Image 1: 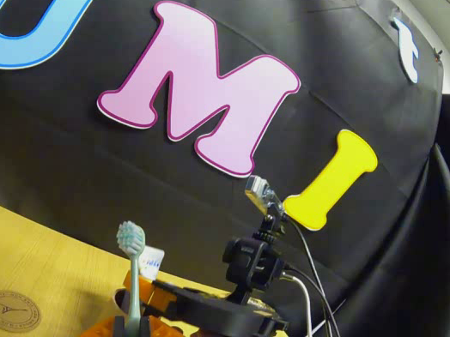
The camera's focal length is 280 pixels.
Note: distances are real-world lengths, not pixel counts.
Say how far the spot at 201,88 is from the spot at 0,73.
Approximately 39.9 centimeters
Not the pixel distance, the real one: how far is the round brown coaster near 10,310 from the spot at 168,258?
Approximately 42.2 centimeters
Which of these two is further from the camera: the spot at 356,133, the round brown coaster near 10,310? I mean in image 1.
The spot at 356,133
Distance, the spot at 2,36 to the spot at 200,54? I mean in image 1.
Approximately 39.1 centimeters
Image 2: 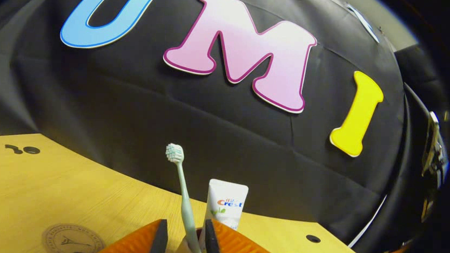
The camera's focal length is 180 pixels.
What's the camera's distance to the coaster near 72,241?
Approximately 11.0 centimeters
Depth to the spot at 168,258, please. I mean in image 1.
Approximately 64.3 centimeters
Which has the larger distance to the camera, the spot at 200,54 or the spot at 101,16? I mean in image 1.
The spot at 200,54
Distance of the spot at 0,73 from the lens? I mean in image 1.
Approximately 37.0 centimeters
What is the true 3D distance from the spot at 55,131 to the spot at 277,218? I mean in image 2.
Approximately 78.9 centimeters
